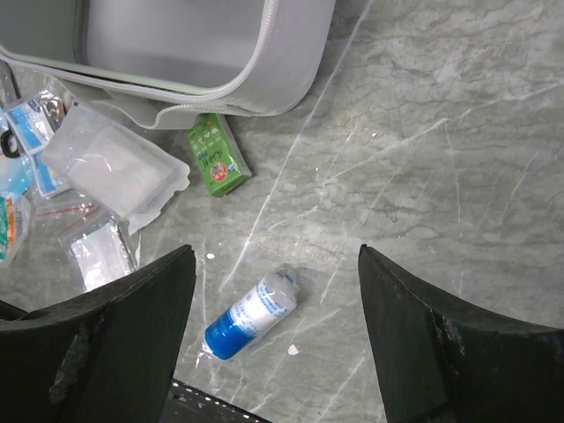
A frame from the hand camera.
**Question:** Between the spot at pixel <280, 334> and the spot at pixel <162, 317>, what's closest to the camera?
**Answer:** the spot at pixel <162, 317>

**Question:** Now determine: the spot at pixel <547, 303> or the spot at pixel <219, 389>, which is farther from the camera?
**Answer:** the spot at pixel <219, 389>

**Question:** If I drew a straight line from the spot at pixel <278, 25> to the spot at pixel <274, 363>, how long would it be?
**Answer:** ~25.3 centimeters

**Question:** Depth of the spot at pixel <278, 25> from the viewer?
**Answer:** ~18.1 centimeters

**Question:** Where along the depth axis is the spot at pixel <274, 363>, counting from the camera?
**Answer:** ~29.2 centimeters

